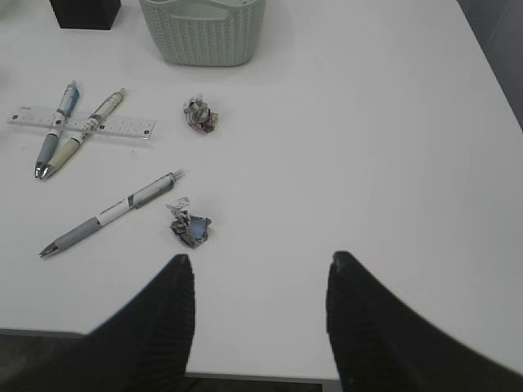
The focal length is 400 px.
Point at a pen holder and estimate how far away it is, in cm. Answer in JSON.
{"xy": [204, 33], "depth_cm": 47.6}
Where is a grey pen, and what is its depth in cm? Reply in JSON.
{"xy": [164, 184], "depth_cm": 40.4}
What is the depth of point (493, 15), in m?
0.62
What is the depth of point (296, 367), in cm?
31.4
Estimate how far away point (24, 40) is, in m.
0.55
